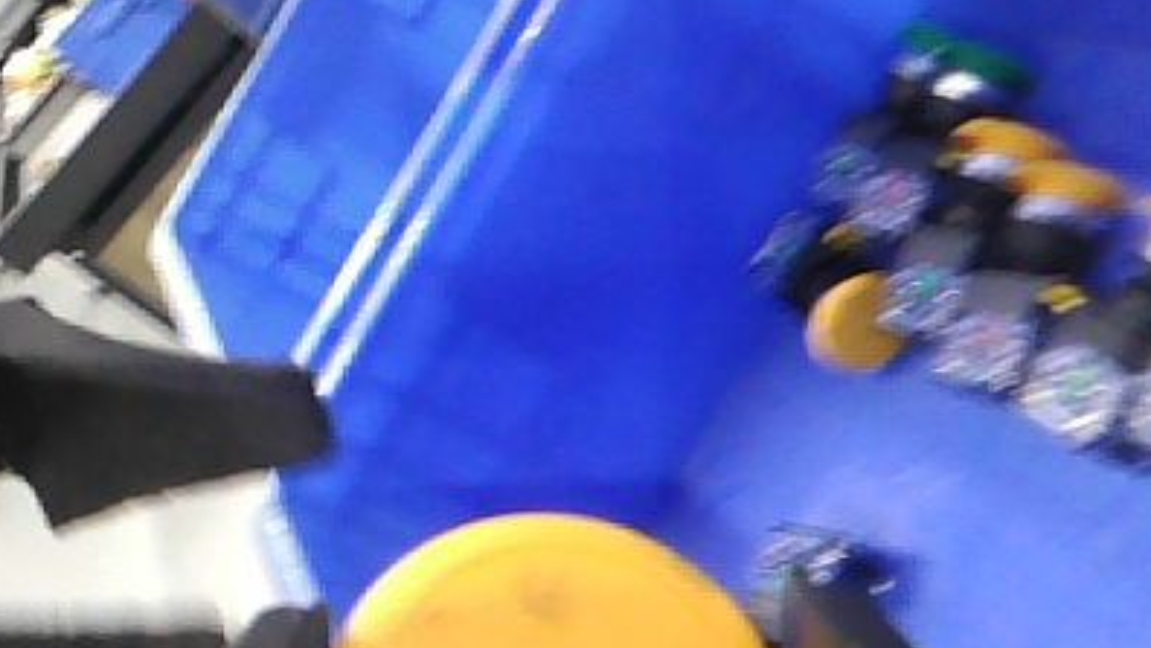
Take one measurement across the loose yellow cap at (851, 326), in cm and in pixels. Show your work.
True size ≈ 2.8 cm
Opposite edges: (806, 342), (878, 318)
Apparent size = √((878 - 806)² + (342 - 318)²) = 76 px
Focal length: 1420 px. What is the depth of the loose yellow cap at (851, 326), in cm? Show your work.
Depth = focal length × true size / apparent size = 1420 × 2.8 / 76 = 52.3 cm
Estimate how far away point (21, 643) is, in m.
0.24
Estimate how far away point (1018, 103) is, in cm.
53.6
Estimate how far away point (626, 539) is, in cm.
12.1
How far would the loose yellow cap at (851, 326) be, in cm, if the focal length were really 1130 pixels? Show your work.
Depth = focal length × true size / apparent size = 1130 × 2.8 / 76 = 41.6 cm
